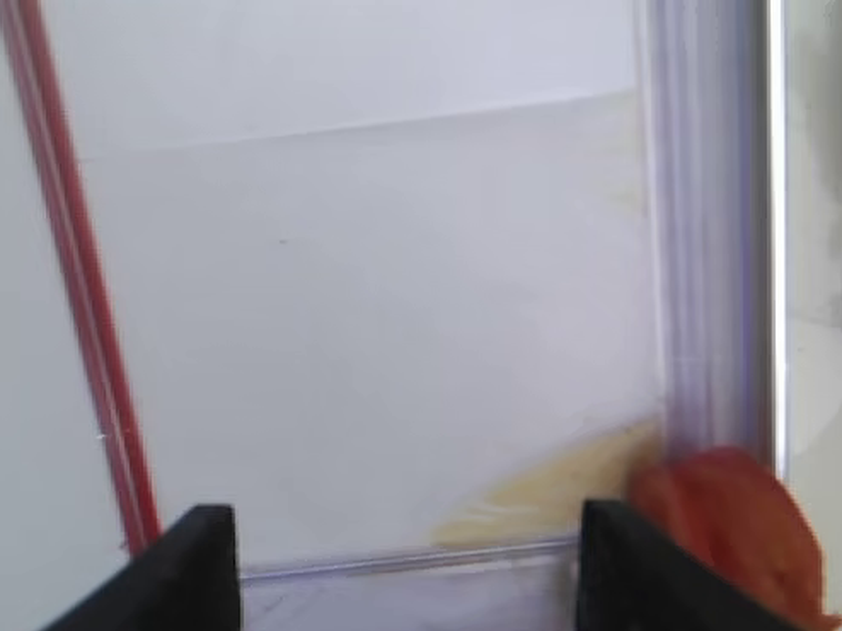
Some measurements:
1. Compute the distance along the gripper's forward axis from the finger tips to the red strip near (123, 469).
12.0 centimeters
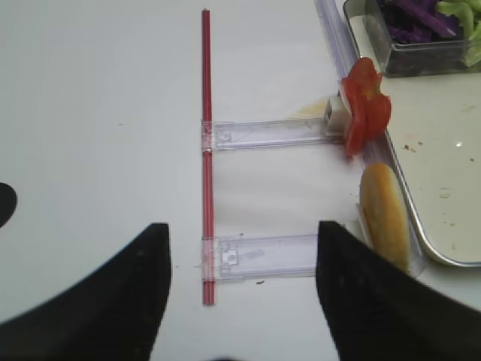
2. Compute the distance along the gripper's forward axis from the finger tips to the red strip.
15.7 centimeters
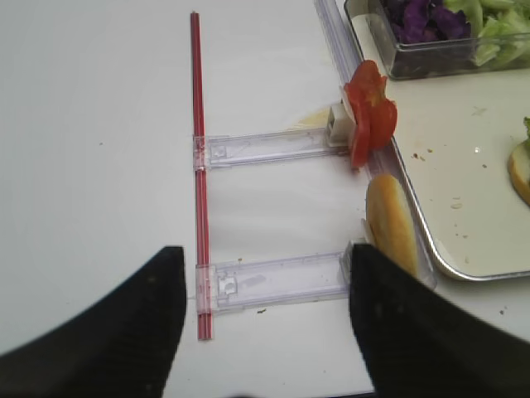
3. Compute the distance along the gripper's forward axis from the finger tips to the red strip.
14.9 centimeters
